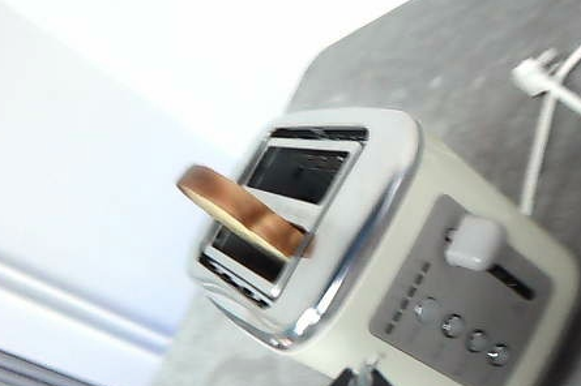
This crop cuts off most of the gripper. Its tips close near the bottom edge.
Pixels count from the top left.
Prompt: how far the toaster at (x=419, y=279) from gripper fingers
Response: The fingertips are 7.0 inches from the toaster at (x=419, y=279).

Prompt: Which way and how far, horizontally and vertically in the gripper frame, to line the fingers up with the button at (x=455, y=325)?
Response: The sideways and vertical offset from the gripper's axis to the button at (x=455, y=325) is 1.9 inches right and 3.0 inches down.

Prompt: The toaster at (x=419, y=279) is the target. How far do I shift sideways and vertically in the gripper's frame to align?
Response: To line the gripper up with the toaster at (x=419, y=279) in its own frame, it should move 1.0 inches right and 1.8 inches down.

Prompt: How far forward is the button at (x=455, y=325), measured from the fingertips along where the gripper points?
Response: Still 6.9 inches.

